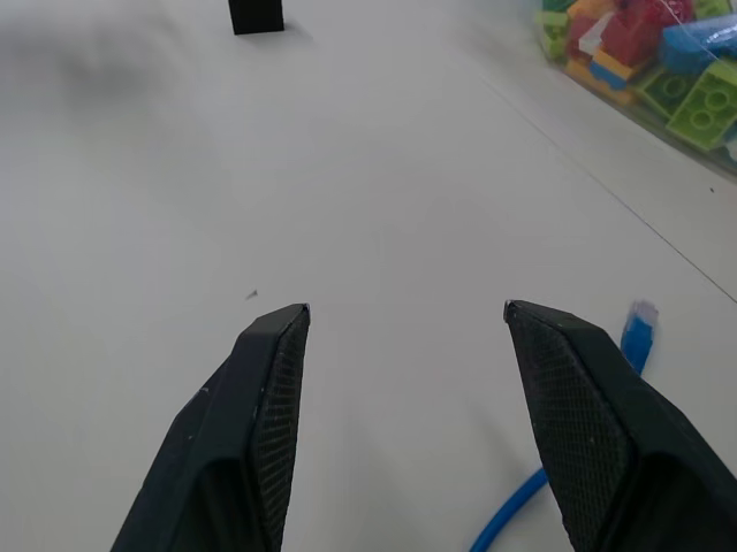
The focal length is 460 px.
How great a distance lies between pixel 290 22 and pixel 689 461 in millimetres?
451

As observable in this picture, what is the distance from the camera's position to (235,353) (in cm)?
7.4

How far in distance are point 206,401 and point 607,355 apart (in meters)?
0.062

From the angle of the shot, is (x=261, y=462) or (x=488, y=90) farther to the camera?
(x=488, y=90)

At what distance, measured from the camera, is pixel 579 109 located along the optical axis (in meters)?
0.357

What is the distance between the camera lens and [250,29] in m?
0.389

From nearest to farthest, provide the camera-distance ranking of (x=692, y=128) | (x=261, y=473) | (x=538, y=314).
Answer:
(x=261, y=473)
(x=538, y=314)
(x=692, y=128)

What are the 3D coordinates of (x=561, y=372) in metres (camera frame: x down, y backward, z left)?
(0.016, -0.075, -0.033)

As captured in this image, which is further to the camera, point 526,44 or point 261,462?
point 526,44

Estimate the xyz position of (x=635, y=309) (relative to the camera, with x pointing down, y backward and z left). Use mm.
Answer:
(17, -219, -134)

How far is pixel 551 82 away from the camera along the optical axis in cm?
38.3

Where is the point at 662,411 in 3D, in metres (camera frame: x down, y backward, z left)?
(0.019, -0.062, -0.042)

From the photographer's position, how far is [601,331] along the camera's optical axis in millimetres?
77

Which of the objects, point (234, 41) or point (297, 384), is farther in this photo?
point (234, 41)

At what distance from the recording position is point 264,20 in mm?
387

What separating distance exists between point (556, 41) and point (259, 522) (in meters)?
0.439

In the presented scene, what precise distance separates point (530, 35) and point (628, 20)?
0.125 meters

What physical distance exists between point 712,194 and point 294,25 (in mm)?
360

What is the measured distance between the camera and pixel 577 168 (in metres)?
0.310

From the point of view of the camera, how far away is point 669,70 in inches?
11.92

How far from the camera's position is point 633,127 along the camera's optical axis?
34.6 cm

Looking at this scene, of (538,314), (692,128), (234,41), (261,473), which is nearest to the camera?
(261,473)

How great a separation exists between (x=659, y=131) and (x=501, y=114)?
0.115 m
